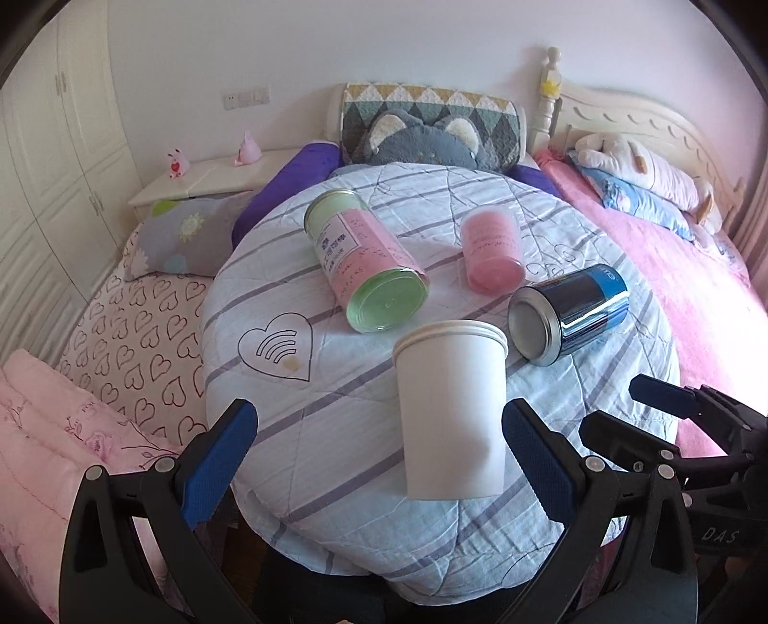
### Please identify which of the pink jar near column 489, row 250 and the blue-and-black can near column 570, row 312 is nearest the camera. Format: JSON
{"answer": "blue-and-black can"}

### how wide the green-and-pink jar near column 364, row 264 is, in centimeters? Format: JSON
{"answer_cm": 6.0}

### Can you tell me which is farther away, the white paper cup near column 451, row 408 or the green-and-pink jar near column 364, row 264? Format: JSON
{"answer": "green-and-pink jar"}

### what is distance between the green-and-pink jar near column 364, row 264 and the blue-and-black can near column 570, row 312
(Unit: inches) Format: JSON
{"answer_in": 6.0}

